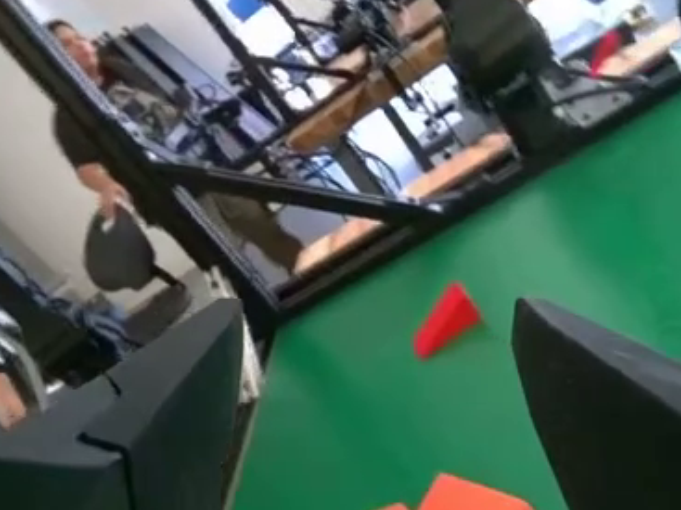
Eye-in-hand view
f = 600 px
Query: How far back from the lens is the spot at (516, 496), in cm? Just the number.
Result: 32.8
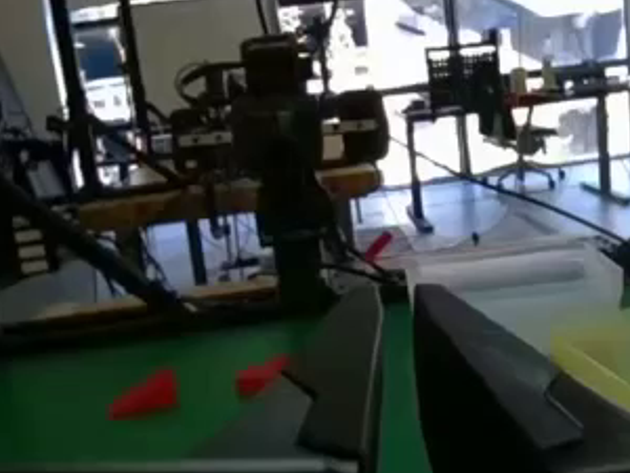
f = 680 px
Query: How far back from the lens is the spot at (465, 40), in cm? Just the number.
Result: 447.5
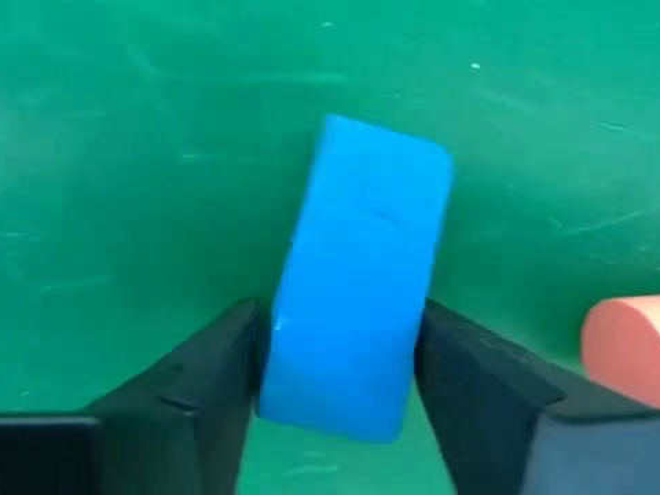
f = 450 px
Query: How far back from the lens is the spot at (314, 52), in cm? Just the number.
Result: 9.4
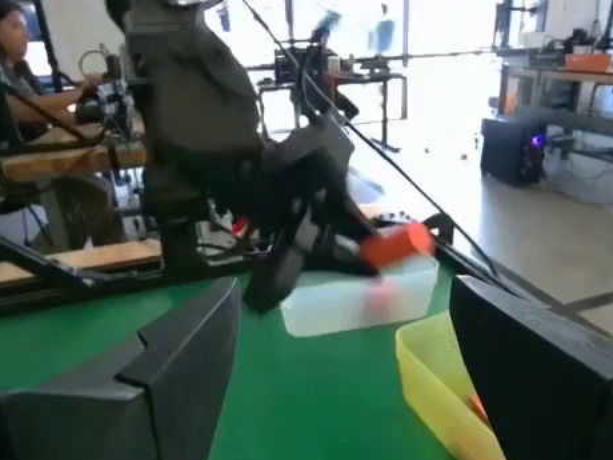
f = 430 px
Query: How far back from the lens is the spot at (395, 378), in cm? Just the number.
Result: 42.2
